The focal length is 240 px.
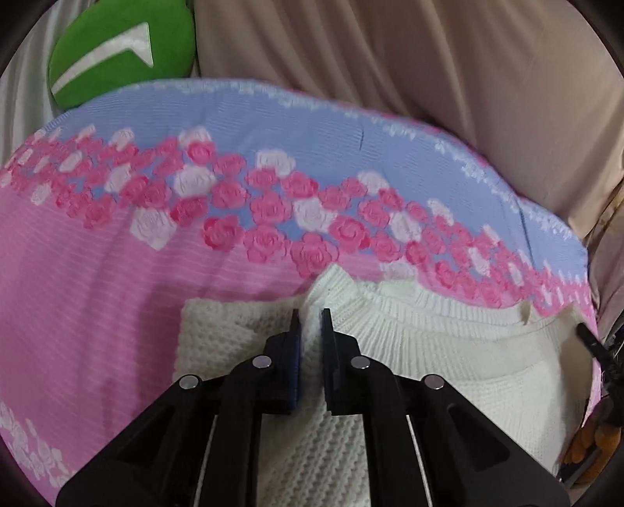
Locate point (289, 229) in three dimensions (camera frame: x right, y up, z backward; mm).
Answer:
(-16, 20, -182)

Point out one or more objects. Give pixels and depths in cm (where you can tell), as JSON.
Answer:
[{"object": "green round cushion", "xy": [121, 51]}, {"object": "small white knitted sweater", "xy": [449, 351], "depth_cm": 14.7}, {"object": "pink rose-patterned bed cover", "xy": [98, 281]}, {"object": "beige curtain", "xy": [390, 78], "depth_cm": 34.0}]

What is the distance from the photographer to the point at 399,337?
14.4 centimetres

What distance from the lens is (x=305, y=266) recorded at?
0.17m

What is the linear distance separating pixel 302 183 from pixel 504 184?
0.47 meters

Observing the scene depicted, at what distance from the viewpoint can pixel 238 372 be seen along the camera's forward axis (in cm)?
7.2

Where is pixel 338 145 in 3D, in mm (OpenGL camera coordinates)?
(31, 128, -255)

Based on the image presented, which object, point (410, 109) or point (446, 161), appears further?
point (410, 109)

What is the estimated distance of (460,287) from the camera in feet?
0.65

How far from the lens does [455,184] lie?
28.9 cm

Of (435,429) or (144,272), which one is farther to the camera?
(144,272)

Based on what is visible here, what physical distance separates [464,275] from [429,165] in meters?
0.16

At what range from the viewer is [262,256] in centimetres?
16.4

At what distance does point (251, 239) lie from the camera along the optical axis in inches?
6.62

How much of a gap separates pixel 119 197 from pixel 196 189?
2.92 inches

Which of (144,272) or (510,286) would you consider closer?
(144,272)

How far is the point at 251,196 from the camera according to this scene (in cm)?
18.8

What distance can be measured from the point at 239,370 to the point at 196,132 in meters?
0.24
